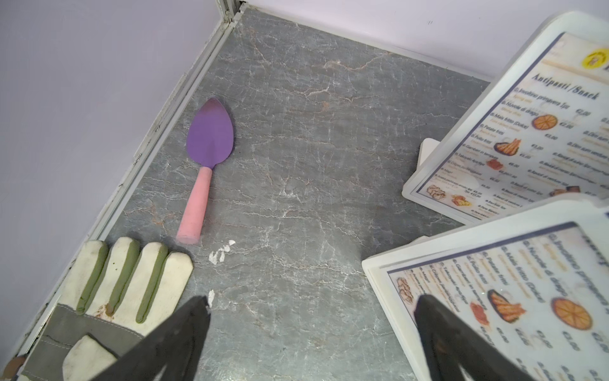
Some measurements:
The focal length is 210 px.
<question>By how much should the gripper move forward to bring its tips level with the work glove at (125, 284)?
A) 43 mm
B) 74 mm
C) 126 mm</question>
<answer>C)</answer>
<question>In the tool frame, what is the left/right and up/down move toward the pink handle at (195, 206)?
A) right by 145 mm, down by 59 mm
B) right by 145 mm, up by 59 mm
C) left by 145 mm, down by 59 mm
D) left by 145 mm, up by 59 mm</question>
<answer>C)</answer>
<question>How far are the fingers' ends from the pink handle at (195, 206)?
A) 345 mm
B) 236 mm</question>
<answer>B)</answer>
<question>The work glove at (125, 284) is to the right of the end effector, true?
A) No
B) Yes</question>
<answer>A)</answer>
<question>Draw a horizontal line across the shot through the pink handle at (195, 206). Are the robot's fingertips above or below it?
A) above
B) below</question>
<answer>B)</answer>
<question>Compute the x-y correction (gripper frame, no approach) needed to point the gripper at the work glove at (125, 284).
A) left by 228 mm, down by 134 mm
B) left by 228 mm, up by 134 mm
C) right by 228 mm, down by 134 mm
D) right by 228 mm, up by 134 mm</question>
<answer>A)</answer>
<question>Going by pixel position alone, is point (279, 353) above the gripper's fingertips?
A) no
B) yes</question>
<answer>A)</answer>
